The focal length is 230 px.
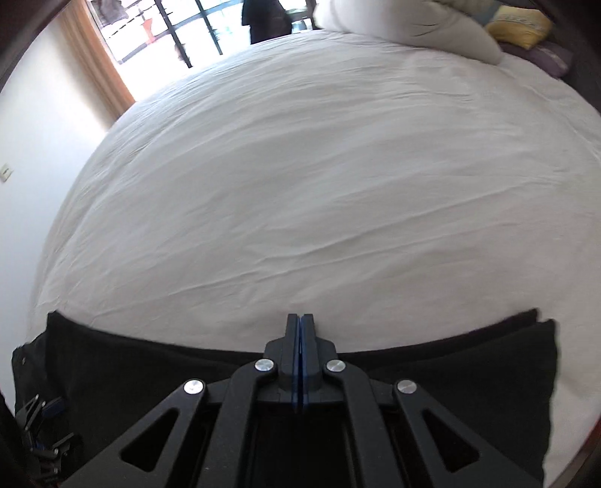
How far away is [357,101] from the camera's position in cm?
27.0

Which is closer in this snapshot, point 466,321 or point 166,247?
point 466,321

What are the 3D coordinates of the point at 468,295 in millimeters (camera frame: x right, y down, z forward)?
(113, 25, 126)

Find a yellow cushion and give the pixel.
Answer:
(520, 20)

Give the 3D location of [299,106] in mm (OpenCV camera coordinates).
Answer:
(-3, -222, 285)

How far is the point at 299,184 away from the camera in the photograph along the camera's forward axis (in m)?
0.201

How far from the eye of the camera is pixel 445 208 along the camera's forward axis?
6.35 inches

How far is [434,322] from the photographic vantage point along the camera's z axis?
123 millimetres

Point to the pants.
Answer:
(112, 375)

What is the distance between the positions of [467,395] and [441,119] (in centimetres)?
30.9

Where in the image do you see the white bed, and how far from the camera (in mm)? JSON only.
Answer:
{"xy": [319, 187], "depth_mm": 194}

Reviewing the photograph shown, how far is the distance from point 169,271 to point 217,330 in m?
0.076

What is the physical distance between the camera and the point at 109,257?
20.3 centimetres

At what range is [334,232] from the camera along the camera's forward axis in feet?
0.558

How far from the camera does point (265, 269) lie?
0.541 feet

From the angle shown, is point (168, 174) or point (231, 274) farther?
point (168, 174)

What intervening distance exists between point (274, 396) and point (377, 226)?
137 millimetres

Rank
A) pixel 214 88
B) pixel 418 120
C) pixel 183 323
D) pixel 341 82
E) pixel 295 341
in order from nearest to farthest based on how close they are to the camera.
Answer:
1. pixel 295 341
2. pixel 183 323
3. pixel 418 120
4. pixel 341 82
5. pixel 214 88

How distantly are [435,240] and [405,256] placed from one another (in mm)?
29

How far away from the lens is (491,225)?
14.5 cm
